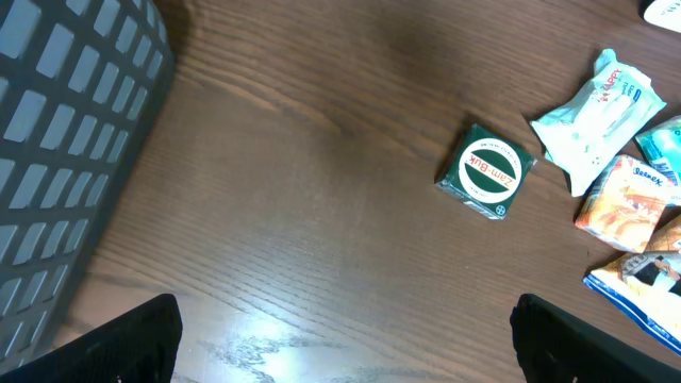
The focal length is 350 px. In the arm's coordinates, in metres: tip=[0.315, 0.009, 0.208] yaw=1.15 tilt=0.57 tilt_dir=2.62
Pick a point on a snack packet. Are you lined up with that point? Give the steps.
Snack packet: pixel (585, 131)
Where the gripper would land: (326, 255)
Error right in the picture ≈ 0.222 m
Error up in the picture ≈ 0.109 m
Picture right, in the arm's axes = (cos(yaw), sin(yaw)) = (cos(1.15), sin(1.15)) = (0.408, 0.913)
Picture up, in the arm's axes = (-sin(yaw), cos(yaw)) = (-0.913, 0.408)
Move = error right × picture right + error up × picture up = 0.222 × (0.408, 0.913) + 0.109 × (-0.913, 0.408) = (-0.009, 0.247) m
Target = tip + move = (0.315, 0.009) + (-0.009, 0.247) = (0.306, 0.256) m
Length of the move = √((-0.009)² + 0.247²) = 0.247 m
Lined up (within 0.02 m)? 0.247 ≥ 0.02, so no
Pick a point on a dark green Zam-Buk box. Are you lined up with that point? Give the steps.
Dark green Zam-Buk box: pixel (491, 165)
Where the gripper would land: (326, 255)
Error right in the picture ≈ 0.141 m
Error up in the picture ≈ 0.079 m
Picture right, in the arm's axes = (cos(yaw), sin(yaw)) = (cos(1.15), sin(1.15)) = (0.408, 0.913)
Picture up, in the arm's axes = (-sin(yaw), cos(yaw)) = (-0.913, 0.408)
Move = error right × picture right + error up × picture up = 0.141 × (0.408, 0.913) + 0.079 × (-0.913, 0.408) = (-0.015, 0.161) m
Target = tip + move = (0.315, 0.009) + (-0.015, 0.161) = (0.300, 0.170) m
Length of the move = √((-0.015)² + 0.161²) = 0.162 m
Lined up (within 0.02 m)? 0.162 ≥ 0.02, so no
